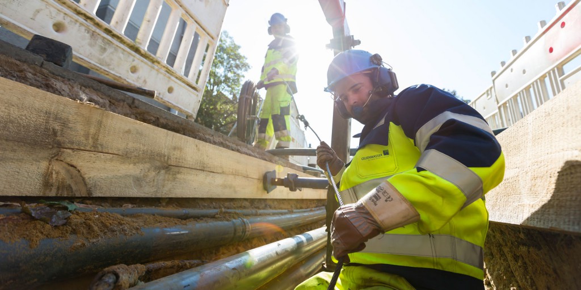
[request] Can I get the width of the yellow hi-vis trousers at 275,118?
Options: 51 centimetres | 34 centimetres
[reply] 34 centimetres
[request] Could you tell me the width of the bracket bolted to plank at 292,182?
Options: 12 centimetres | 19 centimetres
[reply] 12 centimetres
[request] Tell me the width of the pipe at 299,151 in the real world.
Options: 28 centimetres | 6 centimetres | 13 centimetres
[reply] 6 centimetres
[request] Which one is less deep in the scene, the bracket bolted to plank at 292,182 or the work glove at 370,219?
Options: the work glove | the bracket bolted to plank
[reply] the work glove
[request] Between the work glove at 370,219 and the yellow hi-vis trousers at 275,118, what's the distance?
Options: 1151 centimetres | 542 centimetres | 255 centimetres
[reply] 255 centimetres
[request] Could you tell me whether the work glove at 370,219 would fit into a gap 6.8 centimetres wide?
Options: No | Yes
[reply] No
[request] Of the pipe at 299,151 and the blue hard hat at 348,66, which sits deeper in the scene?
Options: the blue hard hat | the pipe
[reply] the pipe
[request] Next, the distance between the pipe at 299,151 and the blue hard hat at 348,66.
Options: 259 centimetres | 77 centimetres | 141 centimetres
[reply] 141 centimetres
